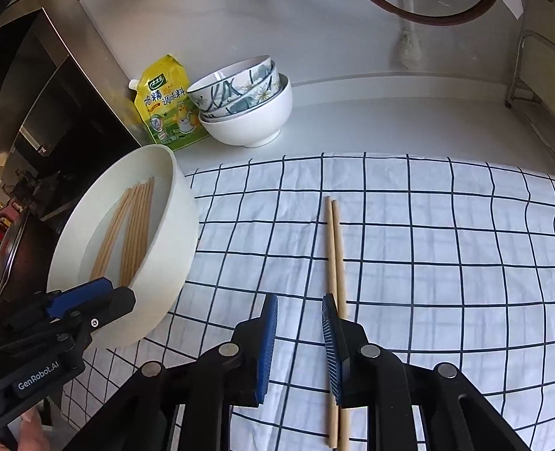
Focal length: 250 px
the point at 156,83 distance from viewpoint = 36.6 cm
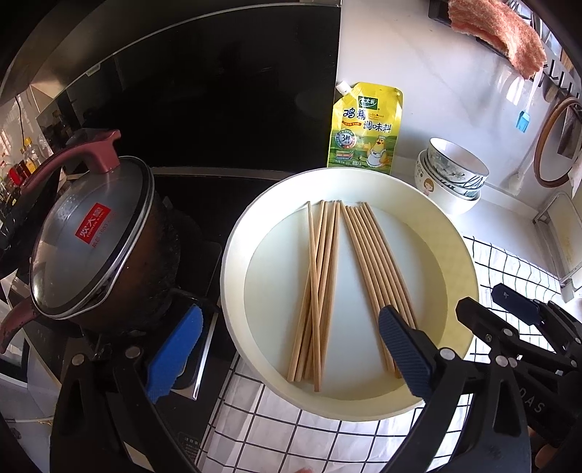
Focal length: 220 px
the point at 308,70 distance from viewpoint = 22.5 cm
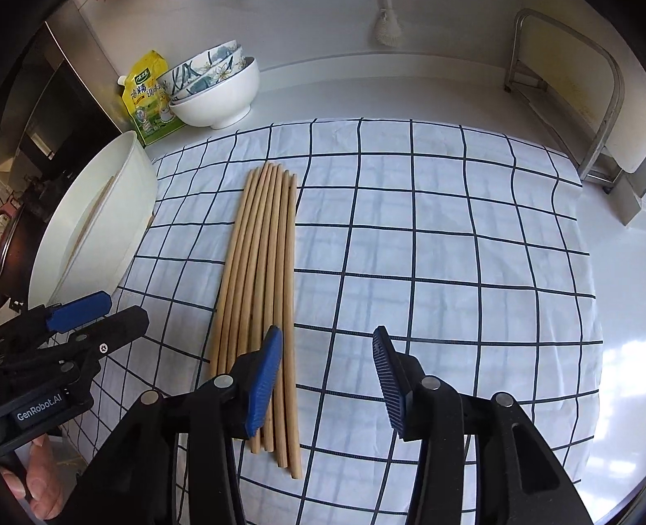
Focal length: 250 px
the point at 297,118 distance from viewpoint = 28.2 cm
